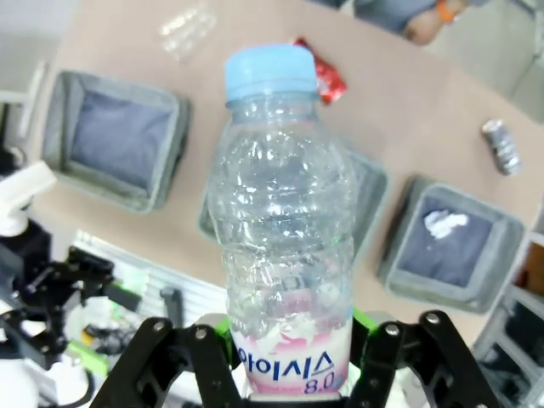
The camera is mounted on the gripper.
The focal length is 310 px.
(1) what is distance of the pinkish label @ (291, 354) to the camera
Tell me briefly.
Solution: 91 millimetres from the camera.
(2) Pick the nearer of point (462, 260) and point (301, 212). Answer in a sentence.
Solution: Point (301, 212) is closest.
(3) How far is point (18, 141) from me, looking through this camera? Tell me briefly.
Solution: Roughly 1449 millimetres from the viewpoint.
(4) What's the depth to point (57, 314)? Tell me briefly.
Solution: Somewhere near 223 millimetres.
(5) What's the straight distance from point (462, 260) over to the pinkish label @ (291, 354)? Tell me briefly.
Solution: Best guess: 645 millimetres.
